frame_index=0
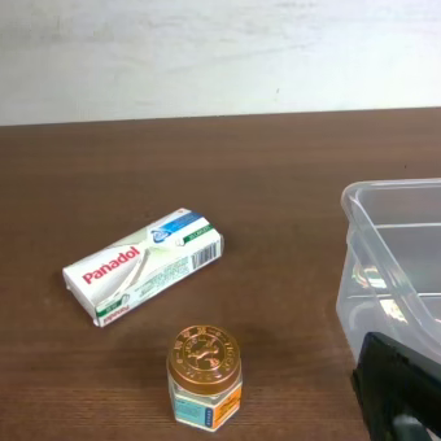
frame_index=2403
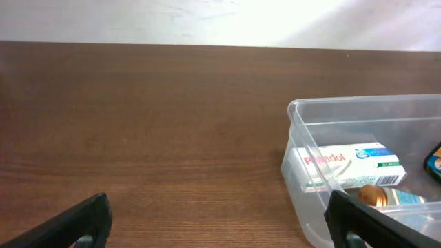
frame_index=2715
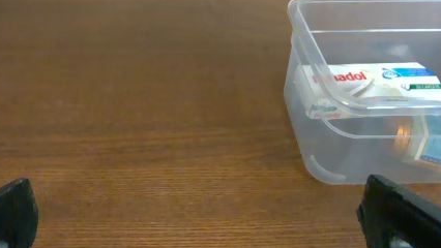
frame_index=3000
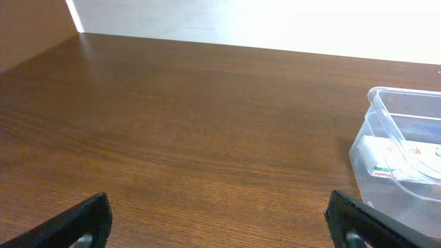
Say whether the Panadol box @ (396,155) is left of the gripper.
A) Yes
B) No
B

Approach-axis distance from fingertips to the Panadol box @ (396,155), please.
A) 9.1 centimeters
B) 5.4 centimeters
A

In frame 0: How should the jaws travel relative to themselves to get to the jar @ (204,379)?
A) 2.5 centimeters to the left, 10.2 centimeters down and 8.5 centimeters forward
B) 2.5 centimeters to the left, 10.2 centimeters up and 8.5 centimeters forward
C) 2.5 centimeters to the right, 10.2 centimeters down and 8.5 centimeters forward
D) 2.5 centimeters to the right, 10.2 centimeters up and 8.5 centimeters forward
C

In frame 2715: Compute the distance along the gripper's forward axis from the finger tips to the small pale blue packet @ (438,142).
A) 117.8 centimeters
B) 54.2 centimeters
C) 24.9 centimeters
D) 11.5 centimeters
D

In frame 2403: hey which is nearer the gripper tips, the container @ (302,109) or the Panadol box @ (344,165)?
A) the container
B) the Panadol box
A

